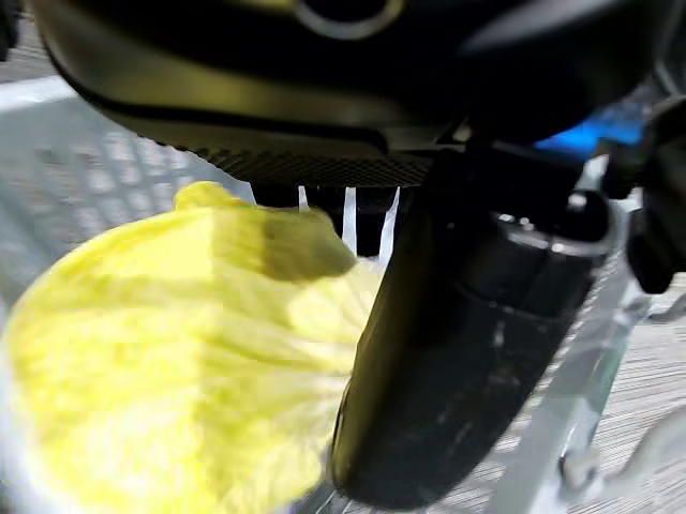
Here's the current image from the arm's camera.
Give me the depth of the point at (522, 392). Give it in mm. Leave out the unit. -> 61
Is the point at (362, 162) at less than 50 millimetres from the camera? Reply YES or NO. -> NO.
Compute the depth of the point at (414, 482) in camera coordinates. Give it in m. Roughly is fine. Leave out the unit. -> 0.08
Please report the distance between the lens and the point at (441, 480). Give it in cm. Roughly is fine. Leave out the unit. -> 8
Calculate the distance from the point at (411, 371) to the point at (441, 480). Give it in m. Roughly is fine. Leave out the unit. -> 0.03
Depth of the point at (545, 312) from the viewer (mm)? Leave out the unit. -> 50
